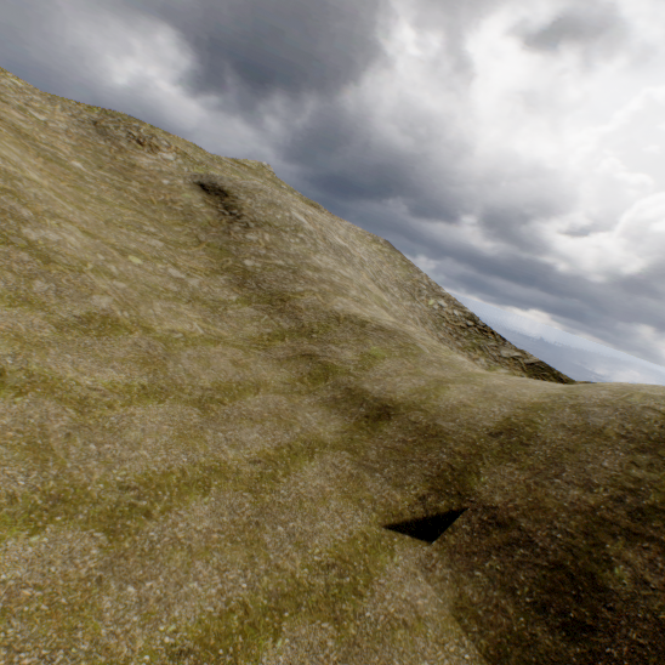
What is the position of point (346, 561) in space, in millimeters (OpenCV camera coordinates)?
(273, 4711, 7936)

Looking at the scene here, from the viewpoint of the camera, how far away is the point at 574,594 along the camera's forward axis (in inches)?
310

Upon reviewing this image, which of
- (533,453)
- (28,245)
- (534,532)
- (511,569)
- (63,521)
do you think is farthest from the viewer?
(28,245)

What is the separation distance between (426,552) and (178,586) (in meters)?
5.16

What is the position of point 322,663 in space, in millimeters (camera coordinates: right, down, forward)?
(-179, 5398, 6248)

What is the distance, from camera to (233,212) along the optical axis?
90.1ft

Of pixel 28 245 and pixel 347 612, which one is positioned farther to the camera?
pixel 28 245

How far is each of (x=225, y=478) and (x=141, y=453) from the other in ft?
6.29

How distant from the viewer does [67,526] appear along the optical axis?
637 centimetres

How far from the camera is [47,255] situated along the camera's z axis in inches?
482

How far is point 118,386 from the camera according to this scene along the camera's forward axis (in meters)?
9.74

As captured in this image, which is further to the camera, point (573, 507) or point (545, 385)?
point (545, 385)

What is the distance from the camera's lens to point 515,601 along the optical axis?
25.7 ft

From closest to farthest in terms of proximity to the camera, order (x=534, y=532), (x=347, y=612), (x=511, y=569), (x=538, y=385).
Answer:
1. (x=347, y=612)
2. (x=511, y=569)
3. (x=534, y=532)
4. (x=538, y=385)

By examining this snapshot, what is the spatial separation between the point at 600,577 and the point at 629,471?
125 inches

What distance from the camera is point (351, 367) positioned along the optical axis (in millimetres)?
15227

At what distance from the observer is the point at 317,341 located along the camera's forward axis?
16498mm

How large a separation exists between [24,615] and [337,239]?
3207cm

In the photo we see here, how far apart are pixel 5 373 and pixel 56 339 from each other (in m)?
1.95

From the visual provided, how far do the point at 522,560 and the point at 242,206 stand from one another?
27.0 metres

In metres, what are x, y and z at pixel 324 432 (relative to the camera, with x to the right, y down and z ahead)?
(-0.25, 2.97, 11.45)

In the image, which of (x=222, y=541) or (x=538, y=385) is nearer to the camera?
(x=222, y=541)

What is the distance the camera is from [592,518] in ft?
29.8
